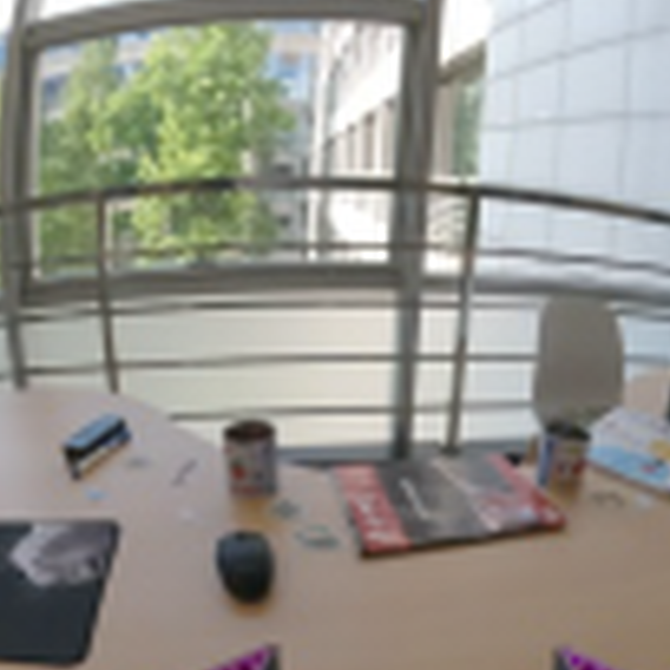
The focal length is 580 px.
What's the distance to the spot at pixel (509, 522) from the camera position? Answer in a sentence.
Relative to the camera, the spot at pixel (509, 522) sits at a depth of 0.67 meters.
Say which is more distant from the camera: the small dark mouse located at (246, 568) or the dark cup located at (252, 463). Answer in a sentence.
From the camera's viewpoint, the farther of the small dark mouse located at (246, 568) and the dark cup located at (252, 463) is the dark cup.
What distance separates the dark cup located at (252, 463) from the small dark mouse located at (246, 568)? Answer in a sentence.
The estimated distance from the small dark mouse located at (246, 568) to the dark cup located at (252, 463) is 0.19 meters.
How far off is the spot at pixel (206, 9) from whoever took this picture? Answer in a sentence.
The estimated depth of the spot at pixel (206, 9) from the camera is 1.79 meters.
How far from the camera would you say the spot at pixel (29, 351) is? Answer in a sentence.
The spot at pixel (29, 351) lies at roughly 2.05 meters from the camera.
